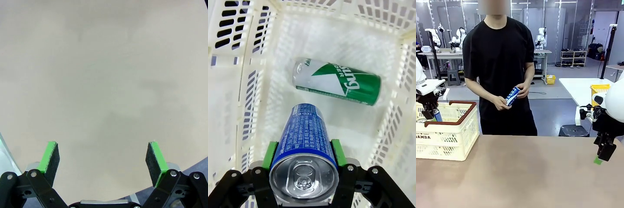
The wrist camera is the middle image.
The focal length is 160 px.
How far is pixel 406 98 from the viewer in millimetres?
204

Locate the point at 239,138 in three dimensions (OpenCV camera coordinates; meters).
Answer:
(-0.114, 0.054, 0.227)

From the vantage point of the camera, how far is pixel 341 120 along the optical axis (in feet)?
0.952

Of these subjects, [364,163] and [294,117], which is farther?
[364,163]

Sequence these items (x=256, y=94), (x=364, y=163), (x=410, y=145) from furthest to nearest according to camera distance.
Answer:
(x=364, y=163) > (x=256, y=94) > (x=410, y=145)

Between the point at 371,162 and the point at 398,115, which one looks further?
the point at 371,162

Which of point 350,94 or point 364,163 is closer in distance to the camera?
point 350,94

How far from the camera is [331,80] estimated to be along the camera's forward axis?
22.6 centimetres

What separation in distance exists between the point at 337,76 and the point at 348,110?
0.276ft

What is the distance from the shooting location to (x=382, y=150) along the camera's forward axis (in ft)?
0.788

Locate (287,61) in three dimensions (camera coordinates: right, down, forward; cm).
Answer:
(-4.4, -7.7, 27.6)

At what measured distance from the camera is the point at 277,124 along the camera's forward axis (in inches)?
12.01

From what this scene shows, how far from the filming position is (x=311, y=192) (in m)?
0.107

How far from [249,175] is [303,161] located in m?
0.040

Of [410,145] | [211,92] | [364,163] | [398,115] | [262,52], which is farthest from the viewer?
[364,163]

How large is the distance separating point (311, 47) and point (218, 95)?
0.178 meters

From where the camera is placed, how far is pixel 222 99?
0.163 metres

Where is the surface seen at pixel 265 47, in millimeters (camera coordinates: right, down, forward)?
(-79, -96, 247)

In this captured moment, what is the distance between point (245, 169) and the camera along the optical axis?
27.7 centimetres

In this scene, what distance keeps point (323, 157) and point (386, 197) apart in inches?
1.98

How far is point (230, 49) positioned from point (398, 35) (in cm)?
26.3

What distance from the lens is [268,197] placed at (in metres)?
0.074

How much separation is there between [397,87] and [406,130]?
89 mm
